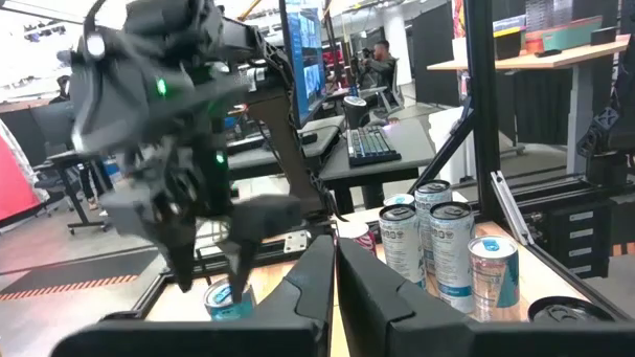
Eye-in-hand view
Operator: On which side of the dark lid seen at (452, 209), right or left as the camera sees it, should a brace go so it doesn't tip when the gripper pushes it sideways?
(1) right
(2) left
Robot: (1) right
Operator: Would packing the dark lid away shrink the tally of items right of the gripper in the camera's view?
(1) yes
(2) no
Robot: (1) yes
